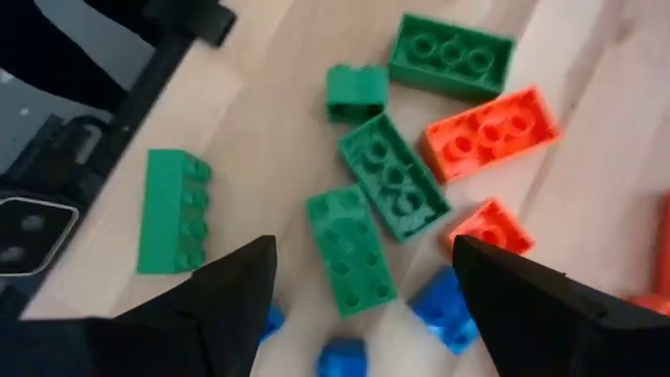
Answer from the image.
- what is distance of pixel 421,179 to the camera
Answer in inches. Number only.
= 7.0
- Depth of pixel 419,54 from the viewer (inches)? Number only.
= 7.3
- Determine the distance from pixel 421,179 to pixel 456,92. Answer in inches. Number only.
= 2.3
- Looking at this photo, what's the depth of pixel 605,24 (inches)? Number only.
= 8.0
- From where this photo was taken, how far away is pixel 366,34 (inches)? Number only.
= 8.3
